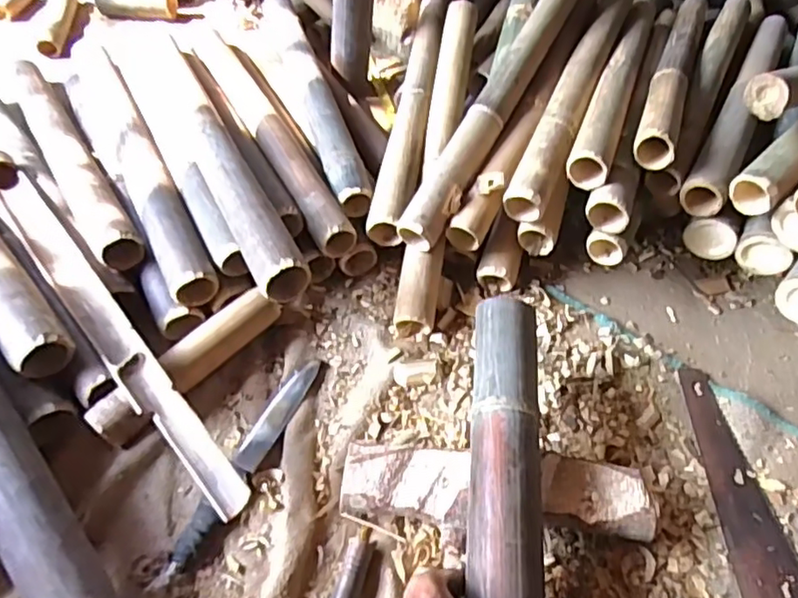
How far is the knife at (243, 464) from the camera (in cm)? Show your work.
Edge pixels: (317, 359), (156, 588)
True span across the line of sight ≈ 31.3 cm
Apparent span = √((317 − 156)² + (588 − 359)²) = 280 px
Focal length ≈ 600 px
Depth = focal length × true span ÷ apparent span = 600 × 31.3 ÷ 280 = 67.1 cm
